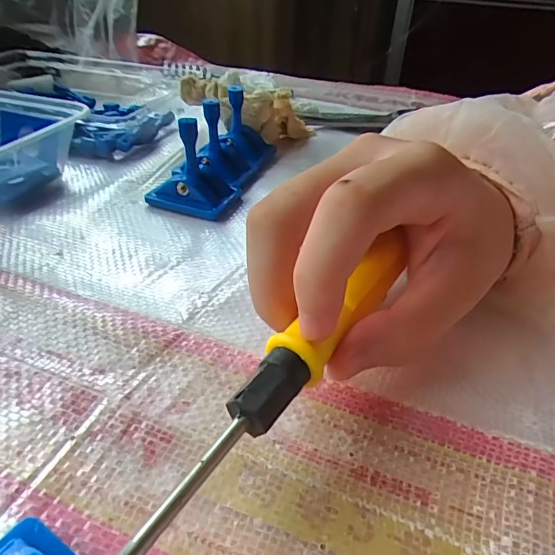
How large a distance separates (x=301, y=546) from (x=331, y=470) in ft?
0.07

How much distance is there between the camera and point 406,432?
0.14 m

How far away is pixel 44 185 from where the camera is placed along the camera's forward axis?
0.857 ft

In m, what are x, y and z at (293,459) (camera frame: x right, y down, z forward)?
(0.005, 0.051, 0.128)

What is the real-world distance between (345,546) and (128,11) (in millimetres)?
515

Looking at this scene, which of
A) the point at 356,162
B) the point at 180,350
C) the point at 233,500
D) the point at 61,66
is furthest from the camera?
the point at 61,66

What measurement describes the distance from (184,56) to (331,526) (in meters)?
0.54

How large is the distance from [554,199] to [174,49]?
485 millimetres

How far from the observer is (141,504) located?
117mm

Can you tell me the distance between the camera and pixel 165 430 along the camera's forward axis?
0.13m

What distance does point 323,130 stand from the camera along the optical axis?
1.166 feet

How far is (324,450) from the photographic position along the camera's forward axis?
132 millimetres

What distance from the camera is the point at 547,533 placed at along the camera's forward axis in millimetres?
114

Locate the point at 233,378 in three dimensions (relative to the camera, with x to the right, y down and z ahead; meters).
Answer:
(-0.015, 0.034, 0.151)

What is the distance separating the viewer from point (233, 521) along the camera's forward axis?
113 mm

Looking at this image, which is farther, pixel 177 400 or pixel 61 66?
pixel 61 66

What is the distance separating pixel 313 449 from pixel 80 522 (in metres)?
0.06

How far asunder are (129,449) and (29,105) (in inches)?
9.24

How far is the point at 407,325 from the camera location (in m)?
0.14

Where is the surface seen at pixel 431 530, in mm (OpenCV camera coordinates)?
(38, 63, 113)

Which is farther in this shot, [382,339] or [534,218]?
[534,218]

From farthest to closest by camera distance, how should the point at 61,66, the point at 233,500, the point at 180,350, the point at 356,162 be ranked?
the point at 61,66
the point at 180,350
the point at 356,162
the point at 233,500

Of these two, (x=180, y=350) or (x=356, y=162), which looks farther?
(x=180, y=350)
